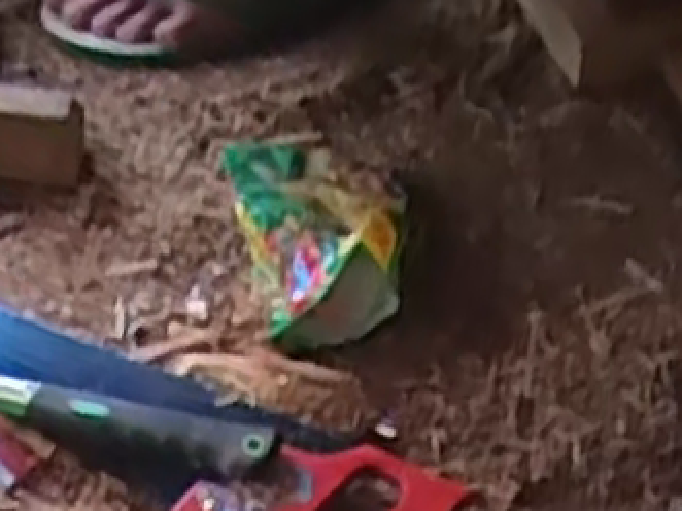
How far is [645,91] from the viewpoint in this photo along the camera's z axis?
0.98m

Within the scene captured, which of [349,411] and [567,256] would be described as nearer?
[349,411]

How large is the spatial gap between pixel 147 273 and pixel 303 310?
0.12 meters

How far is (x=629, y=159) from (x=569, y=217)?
0.204 ft

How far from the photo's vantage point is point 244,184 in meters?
0.95

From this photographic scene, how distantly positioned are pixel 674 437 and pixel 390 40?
408 mm

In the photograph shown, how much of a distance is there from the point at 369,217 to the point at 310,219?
45 millimetres

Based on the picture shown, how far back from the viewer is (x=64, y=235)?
929mm

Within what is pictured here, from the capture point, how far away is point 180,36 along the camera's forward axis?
1.07 m

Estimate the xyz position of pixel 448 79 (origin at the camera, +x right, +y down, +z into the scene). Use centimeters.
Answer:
(7.7, -12.7, 103.2)

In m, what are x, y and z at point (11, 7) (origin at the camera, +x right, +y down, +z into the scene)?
(-0.267, -0.200, 1.146)

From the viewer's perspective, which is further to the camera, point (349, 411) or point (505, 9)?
point (505, 9)

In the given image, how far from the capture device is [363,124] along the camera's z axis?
101.0 centimetres

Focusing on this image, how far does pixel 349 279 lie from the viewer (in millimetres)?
872

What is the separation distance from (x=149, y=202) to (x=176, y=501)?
25.2 cm

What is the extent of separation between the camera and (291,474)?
2.563 feet

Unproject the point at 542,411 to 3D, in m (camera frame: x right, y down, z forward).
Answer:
(0.123, 0.095, 0.861)

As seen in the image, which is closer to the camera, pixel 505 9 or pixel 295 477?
pixel 295 477

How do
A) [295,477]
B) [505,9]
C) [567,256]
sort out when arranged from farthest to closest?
[505,9] > [567,256] > [295,477]

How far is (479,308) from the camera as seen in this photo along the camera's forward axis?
37.38 inches

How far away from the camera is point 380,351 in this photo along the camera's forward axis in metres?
0.89

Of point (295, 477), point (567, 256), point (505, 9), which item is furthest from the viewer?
point (505, 9)

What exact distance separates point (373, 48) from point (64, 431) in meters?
0.42
